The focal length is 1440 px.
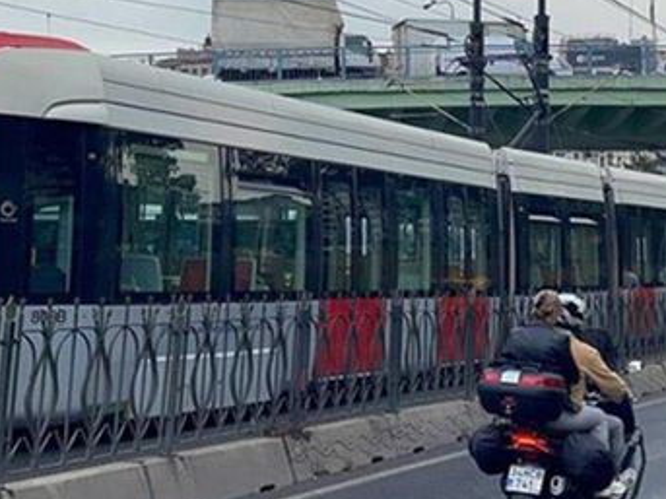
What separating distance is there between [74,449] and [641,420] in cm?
895

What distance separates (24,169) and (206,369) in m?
2.26

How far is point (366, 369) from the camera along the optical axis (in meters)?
13.5

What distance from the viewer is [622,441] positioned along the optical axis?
31.0ft

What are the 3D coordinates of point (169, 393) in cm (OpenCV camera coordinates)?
(-119, 105, 1046)

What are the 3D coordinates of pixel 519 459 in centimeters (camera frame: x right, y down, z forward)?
(114, 129, 887)

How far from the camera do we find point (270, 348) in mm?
11950

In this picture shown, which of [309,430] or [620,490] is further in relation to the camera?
[309,430]

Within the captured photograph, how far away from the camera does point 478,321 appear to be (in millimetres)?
15978

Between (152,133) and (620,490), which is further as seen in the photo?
(152,133)

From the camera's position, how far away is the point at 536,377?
880cm

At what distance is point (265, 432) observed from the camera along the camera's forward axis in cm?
1175

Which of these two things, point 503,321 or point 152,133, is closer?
point 152,133

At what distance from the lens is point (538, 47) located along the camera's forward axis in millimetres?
28373

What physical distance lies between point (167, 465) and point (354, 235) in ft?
22.8

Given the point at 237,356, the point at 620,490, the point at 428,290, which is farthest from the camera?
the point at 428,290

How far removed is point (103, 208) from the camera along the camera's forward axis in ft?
40.3

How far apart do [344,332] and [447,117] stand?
26.5 m

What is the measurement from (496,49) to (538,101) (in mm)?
16882

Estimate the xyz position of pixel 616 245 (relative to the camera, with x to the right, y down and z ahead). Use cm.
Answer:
(513, -7, 2617)

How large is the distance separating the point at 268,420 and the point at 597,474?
3779 mm

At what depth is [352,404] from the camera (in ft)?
43.6

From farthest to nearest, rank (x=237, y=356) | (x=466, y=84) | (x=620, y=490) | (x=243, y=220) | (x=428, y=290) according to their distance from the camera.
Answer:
1. (x=466, y=84)
2. (x=428, y=290)
3. (x=243, y=220)
4. (x=237, y=356)
5. (x=620, y=490)
